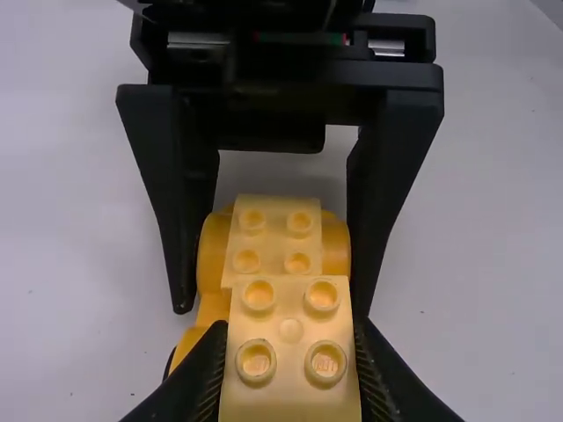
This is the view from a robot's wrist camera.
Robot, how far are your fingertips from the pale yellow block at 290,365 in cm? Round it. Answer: roughly 1 cm
